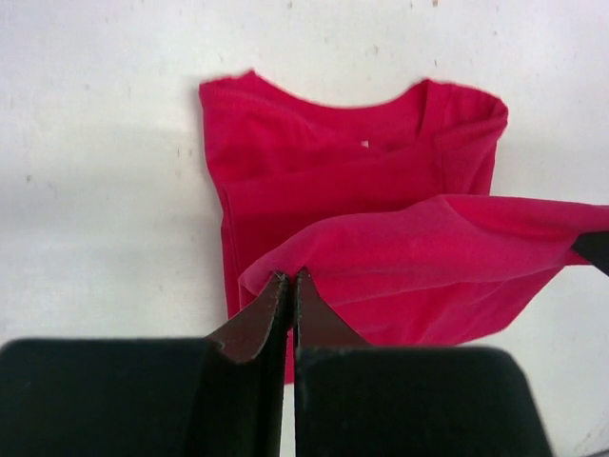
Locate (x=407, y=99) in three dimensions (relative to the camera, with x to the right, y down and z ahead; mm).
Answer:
(79, -108, 301)

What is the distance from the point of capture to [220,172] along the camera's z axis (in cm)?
25.4

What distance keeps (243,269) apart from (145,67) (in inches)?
5.70

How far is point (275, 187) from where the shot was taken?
0.863 feet

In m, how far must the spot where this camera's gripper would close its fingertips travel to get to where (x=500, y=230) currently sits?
0.131

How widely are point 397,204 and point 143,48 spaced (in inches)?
8.23

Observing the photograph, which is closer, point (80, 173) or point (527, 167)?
point (80, 173)

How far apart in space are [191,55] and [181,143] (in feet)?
0.186

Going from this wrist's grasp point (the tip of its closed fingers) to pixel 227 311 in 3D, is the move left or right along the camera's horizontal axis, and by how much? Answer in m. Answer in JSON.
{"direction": "left", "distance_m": 0.052}

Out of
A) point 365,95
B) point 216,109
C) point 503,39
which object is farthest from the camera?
point 503,39

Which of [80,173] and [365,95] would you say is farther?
[365,95]

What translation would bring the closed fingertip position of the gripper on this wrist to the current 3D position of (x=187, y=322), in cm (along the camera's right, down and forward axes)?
(-8.0, 4.0, 11.6)

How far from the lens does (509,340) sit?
1.302 ft

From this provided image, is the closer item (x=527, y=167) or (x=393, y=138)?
(x=393, y=138)

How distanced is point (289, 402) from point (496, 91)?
36.9cm

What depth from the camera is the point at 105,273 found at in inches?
9.44

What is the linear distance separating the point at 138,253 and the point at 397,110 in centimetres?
22.3

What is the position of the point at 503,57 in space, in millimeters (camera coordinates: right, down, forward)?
(177, -160, 337)

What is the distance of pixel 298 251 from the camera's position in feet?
0.510

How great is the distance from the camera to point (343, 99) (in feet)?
0.929

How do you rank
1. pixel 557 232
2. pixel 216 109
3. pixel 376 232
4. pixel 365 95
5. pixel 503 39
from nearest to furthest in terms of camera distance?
pixel 376 232, pixel 557 232, pixel 216 109, pixel 365 95, pixel 503 39

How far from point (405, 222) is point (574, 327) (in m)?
0.385

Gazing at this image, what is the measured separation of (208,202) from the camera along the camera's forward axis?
10.14 inches

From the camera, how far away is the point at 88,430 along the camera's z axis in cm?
2.9

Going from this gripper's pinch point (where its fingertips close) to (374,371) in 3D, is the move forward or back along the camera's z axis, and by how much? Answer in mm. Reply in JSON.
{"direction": "back", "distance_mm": 116}

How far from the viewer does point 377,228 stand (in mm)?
178

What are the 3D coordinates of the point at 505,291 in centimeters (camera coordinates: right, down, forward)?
(13.6, 4.2, 25.8)
